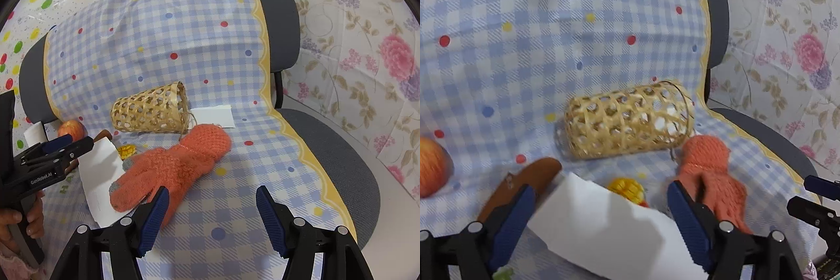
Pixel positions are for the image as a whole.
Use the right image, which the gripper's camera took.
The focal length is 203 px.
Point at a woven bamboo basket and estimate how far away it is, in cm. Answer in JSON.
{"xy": [627, 123], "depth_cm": 21.4}
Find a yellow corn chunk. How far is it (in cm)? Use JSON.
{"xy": [627, 190], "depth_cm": 19.2}
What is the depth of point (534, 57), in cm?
21.1
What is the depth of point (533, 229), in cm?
13.4
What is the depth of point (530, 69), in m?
0.216
